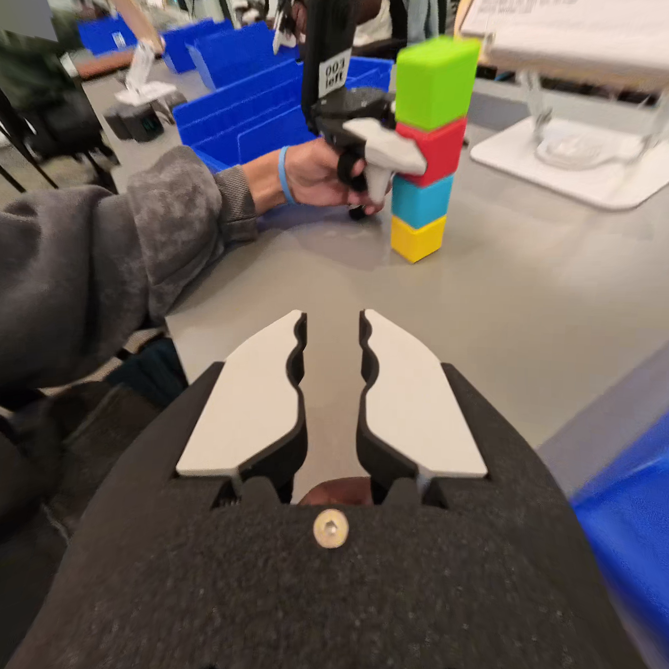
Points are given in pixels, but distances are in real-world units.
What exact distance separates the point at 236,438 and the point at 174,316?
0.997 ft

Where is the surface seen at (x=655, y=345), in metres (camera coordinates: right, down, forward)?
(0.260, 0.009, 0.227)

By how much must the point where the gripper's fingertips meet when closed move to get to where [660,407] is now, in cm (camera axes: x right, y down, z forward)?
(23.5, 6.2, 5.8)

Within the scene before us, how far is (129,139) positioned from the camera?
72.8 cm

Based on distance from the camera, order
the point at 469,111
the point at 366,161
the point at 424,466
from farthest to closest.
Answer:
1. the point at 469,111
2. the point at 366,161
3. the point at 424,466

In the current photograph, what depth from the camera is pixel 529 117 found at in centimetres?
47.6

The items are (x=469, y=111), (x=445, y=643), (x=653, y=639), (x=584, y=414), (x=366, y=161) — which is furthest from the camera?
(x=469, y=111)

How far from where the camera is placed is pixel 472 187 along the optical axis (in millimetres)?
384

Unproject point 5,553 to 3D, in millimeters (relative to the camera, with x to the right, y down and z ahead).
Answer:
(-295, 196, 251)

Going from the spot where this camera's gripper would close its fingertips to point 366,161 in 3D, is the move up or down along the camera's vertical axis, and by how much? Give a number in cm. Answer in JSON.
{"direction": "up", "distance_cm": 15.5}

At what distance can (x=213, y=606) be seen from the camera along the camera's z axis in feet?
0.134

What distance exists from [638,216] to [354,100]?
0.333 metres

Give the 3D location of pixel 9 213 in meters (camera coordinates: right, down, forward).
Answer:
(-0.341, -0.127, 0.295)

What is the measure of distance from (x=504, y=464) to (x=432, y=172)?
249mm

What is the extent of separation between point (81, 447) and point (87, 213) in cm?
26.8

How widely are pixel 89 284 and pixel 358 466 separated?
1.122 ft

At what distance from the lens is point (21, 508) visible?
27.1 centimetres

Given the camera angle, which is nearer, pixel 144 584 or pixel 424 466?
pixel 144 584

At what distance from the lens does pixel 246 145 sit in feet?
1.158

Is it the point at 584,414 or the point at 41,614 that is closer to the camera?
the point at 41,614

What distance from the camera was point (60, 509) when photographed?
0.922 feet

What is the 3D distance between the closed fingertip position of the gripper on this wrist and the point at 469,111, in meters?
0.608

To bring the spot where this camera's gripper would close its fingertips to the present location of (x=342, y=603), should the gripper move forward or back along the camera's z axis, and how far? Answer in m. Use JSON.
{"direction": "back", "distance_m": 0.102}

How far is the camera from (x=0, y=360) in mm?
278

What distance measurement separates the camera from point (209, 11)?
2830 mm

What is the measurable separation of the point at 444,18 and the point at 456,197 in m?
1.466
